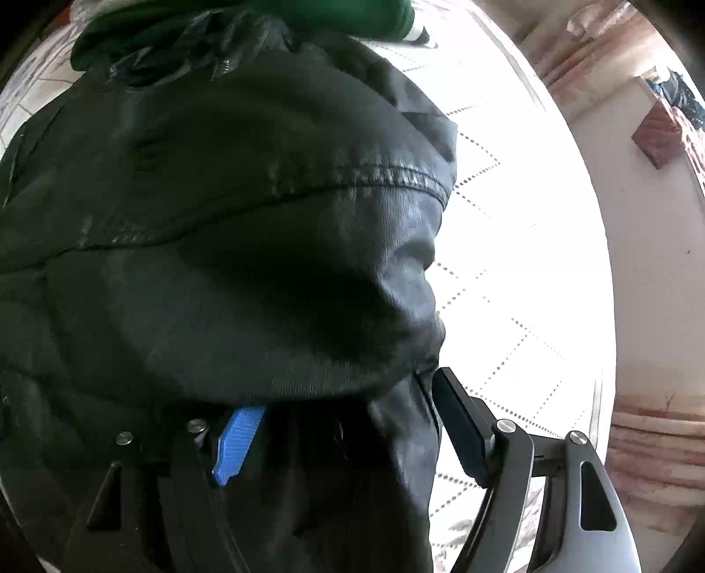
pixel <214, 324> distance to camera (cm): 6.9
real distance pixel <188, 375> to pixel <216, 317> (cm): 2.1
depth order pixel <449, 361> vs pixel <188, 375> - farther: pixel <449, 361>
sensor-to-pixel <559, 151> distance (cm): 15.1
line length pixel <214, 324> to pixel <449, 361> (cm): 9.0
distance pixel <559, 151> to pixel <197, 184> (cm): 25.7
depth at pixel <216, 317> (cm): 6.9
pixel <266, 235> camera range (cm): 6.6
